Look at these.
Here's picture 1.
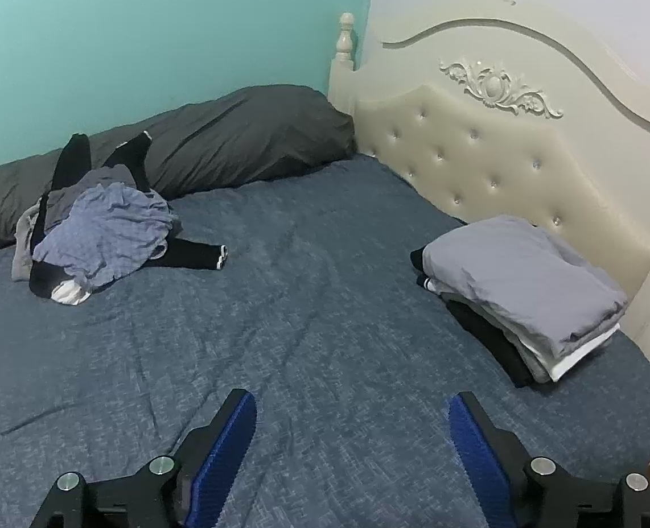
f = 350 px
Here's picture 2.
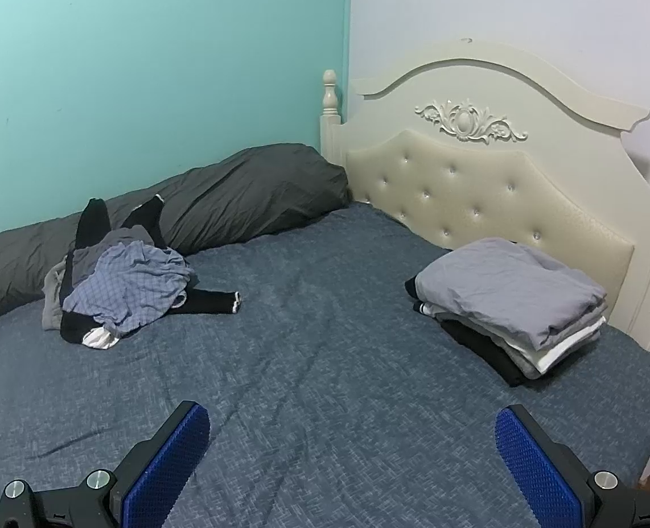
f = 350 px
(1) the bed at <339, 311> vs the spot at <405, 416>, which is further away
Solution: I'd go with the bed at <339, 311>.
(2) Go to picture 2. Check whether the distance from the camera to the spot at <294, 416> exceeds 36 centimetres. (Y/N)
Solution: Y
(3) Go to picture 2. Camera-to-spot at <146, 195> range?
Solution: Roughly 106.2 centimetres from the viewpoint.
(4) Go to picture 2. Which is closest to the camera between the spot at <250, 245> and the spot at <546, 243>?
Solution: The nearer one is the spot at <546, 243>.
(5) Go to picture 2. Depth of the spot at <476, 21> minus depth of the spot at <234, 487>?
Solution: 38.3 centimetres.
